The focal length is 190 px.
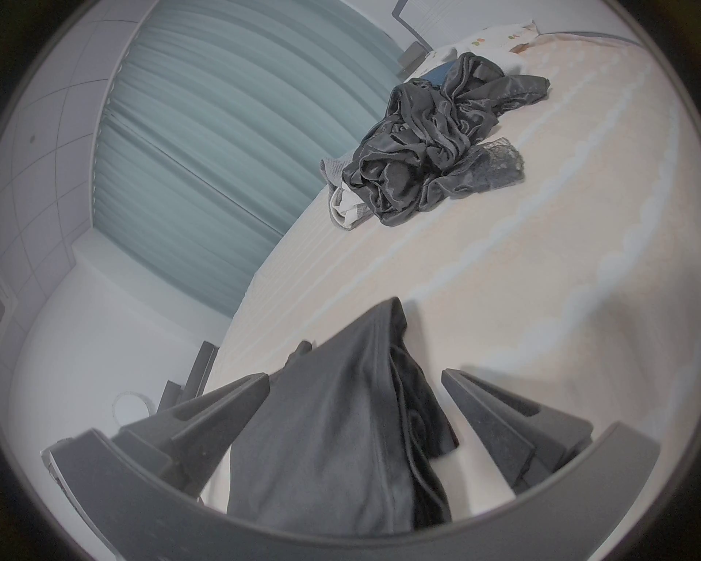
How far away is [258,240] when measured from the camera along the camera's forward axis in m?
1.613

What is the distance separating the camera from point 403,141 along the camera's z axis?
6.66 inches

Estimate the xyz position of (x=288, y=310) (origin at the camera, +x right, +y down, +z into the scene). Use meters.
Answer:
(-0.121, 0.059, 0.360)

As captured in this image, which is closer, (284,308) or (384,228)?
(384,228)

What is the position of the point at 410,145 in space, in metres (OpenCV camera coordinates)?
(0.060, -0.134, 0.158)

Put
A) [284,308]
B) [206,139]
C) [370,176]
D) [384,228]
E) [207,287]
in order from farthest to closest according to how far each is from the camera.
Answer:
[207,287], [206,139], [284,308], [384,228], [370,176]

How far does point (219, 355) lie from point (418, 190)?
115.5 cm

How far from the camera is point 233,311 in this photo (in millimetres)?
2236

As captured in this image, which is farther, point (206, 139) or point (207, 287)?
point (207, 287)

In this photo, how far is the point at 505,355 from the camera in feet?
0.249

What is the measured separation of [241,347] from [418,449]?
2.001 ft

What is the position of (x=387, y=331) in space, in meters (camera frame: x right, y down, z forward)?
(0.025, 0.033, 0.121)

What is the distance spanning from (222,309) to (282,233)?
148.0cm

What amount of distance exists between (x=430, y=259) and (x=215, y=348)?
268.7 cm

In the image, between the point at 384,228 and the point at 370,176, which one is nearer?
the point at 370,176

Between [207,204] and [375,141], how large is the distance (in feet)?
5.877

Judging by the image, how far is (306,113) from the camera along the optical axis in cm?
98.9

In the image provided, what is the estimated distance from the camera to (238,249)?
1.660 m

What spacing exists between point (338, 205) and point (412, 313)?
0.808 feet

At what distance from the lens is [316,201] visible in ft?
3.205

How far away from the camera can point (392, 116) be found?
22.3 centimetres

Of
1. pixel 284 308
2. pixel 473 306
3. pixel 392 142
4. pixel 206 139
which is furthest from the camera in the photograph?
pixel 206 139

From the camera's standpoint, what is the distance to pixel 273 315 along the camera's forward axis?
16.81 inches
